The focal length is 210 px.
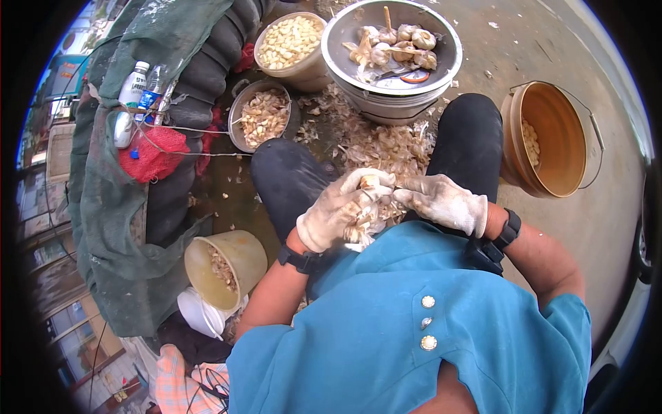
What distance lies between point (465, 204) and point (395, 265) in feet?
0.423

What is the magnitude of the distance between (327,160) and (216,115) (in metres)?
0.597

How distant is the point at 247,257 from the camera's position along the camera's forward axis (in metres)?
0.790

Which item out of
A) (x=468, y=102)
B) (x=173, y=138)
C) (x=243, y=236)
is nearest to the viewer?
(x=468, y=102)

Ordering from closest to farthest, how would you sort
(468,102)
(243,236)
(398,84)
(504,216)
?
(504,216)
(468,102)
(398,84)
(243,236)

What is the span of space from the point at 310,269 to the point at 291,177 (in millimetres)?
169

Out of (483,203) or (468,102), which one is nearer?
(483,203)

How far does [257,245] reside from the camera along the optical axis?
88.9cm

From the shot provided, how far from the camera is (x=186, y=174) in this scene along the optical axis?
0.722 meters

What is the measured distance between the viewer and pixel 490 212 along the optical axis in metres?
0.221

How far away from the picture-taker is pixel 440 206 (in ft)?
0.808

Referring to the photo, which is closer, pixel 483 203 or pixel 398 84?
pixel 483 203

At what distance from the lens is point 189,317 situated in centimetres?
73.3

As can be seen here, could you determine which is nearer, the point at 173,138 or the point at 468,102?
the point at 468,102

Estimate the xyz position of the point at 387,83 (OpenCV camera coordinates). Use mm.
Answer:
(122, -313, 440)

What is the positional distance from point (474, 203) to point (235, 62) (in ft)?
2.947

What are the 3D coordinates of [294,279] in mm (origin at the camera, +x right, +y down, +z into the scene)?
(-66, 102, 303)

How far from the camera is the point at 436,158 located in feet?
1.187

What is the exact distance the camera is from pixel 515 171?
38.4 cm

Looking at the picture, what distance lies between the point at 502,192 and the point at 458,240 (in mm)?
597

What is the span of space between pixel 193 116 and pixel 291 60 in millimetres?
356

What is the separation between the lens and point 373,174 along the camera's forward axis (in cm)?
29.1

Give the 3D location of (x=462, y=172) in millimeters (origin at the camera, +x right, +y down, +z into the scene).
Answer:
(203, -63, 299)
